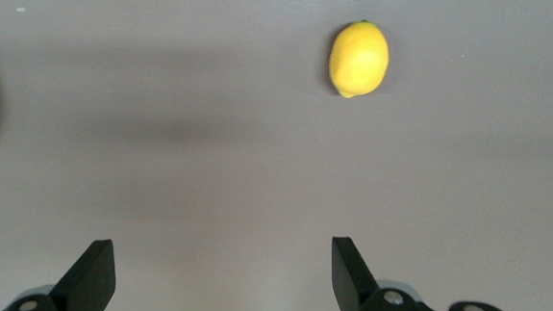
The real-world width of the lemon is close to 2.5 in.
